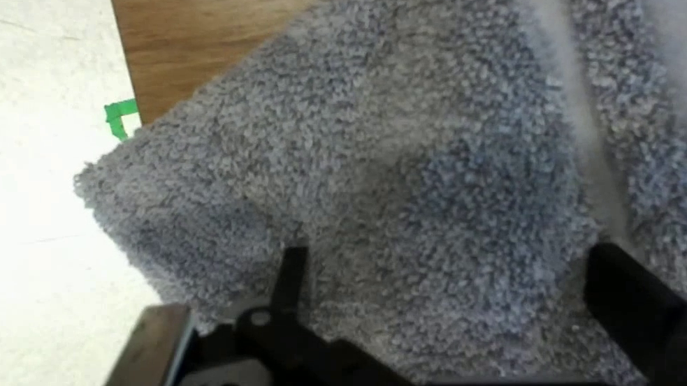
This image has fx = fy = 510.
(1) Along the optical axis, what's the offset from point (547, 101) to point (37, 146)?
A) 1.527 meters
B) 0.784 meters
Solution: B)
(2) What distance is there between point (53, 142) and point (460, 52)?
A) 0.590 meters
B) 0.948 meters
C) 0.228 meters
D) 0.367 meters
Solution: B)
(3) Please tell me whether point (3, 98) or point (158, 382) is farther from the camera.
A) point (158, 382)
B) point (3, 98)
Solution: B)
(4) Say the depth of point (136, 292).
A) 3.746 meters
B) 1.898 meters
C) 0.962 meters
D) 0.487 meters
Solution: C)
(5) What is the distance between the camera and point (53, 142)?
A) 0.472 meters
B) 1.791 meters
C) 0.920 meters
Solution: C)
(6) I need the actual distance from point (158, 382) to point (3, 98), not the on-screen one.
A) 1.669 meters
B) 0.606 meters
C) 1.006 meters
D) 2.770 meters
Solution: C)
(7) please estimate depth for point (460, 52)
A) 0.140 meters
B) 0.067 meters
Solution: A)
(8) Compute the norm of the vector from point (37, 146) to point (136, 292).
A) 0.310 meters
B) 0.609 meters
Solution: A)
